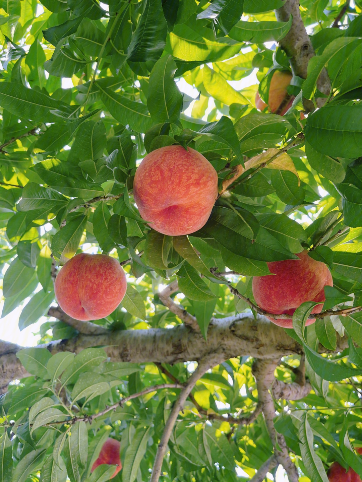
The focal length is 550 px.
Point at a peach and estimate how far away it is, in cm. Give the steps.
Pixel: (175, 190)
Opposite edges: (171, 145), (178, 235)
Span in the image = sqrt((178 - 171)**2 + (235 - 145)**2) = 90 px
Actual span ~ 7.5 cm
Depth = focal length * actual span / span in the image = 550 * 7.5 / 90 = 45.8 cm
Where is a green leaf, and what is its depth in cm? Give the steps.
Pixel: (245, 244)
Opposite edges: (204, 226), (295, 259)
Span in the image = sqrt((295 - 204)**2 + (259 - 226)**2) = 97 px
Actual span ~ 8.3 cm
Depth = focal length * actual span / span in the image = 550 * 8.3 / 97 = 47.1 cm
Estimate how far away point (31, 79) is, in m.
0.70
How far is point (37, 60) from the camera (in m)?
0.69
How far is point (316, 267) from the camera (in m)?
0.55
